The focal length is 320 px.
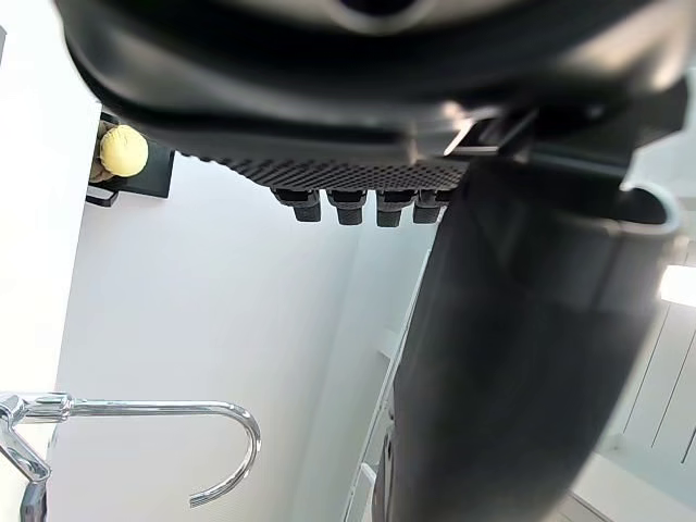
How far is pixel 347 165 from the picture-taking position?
67 mm

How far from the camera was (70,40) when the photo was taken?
4.5cm

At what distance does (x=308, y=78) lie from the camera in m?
0.045

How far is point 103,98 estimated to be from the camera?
0.170 feet

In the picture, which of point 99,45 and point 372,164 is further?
point 372,164

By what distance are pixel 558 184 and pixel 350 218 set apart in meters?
0.100

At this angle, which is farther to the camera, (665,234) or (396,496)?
(396,496)

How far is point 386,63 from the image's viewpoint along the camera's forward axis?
0.137ft

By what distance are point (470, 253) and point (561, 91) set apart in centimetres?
2.5

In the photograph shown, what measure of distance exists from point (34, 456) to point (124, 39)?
535 millimetres

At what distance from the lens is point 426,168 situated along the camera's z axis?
0.215ft

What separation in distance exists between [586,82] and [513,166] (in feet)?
0.042

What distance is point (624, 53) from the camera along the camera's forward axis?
0.039m

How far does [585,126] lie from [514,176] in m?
0.012

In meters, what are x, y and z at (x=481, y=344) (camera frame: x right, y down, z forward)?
(0.018, 0.010, 0.051)

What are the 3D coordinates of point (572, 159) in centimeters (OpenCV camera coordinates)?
(2.9, -1.7, 4.6)

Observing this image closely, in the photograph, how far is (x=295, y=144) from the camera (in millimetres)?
57

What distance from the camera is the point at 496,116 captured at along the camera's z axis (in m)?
0.048

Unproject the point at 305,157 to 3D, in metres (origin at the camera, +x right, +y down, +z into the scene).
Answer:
(-0.011, -0.024, 0.063)
